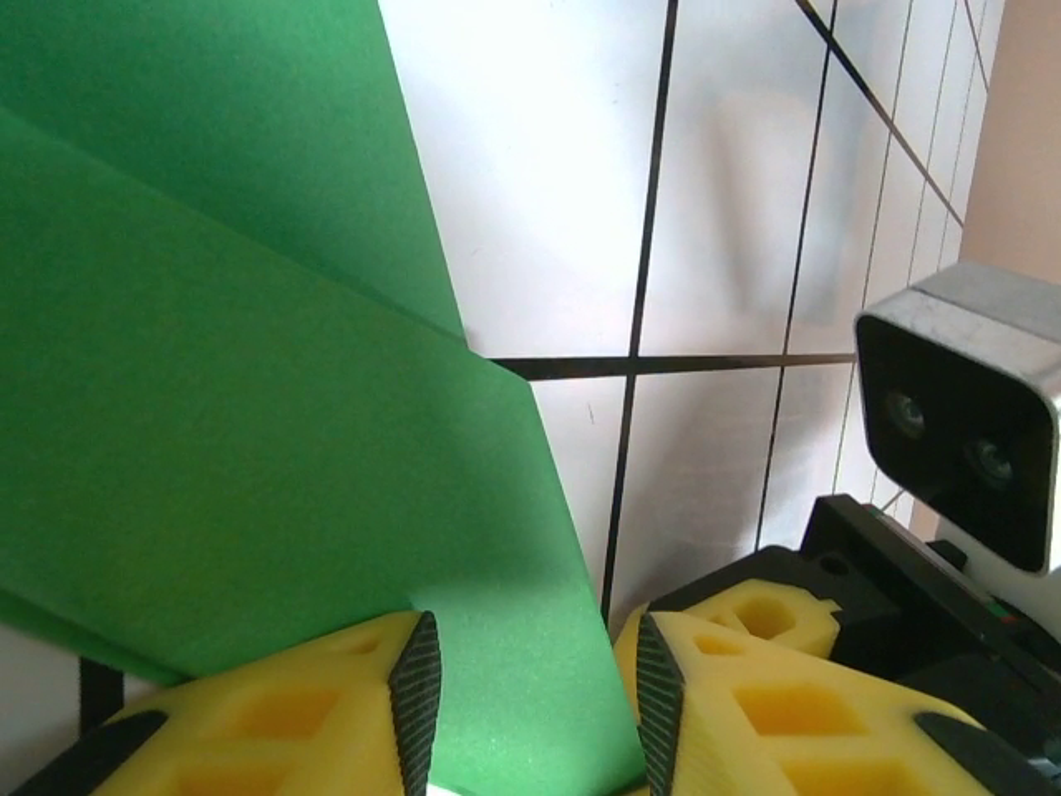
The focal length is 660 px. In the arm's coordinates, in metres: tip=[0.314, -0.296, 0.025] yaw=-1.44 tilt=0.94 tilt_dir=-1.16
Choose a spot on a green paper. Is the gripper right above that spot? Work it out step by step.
Green paper: pixel (256, 463)
Where the gripper would land: (481, 615)
Offset right in the image ≈ -0.030 m
Offset up in the image ≈ 0.031 m
Image right, in the arm's axes = (cos(yaw), sin(yaw)) = (cos(-1.44), sin(-1.44)) = (0.130, -0.991)
Image up, in the arm's axes = (-sin(yaw), cos(yaw)) = (0.991, 0.130)
Move = offset right × image right + offset up × image up = -0.030 × (0.130, -0.991) + 0.031 × (0.991, 0.130) = (0.027, 0.034) m
Goal = tip + move = (0.314, -0.296) + (0.027, 0.034) = (0.341, -0.262) m
Distance to move = √(0.027² + 0.034²) = 0.043 m
Lined up (within 0.02 m)? 0.043 ≥ 0.02, so no
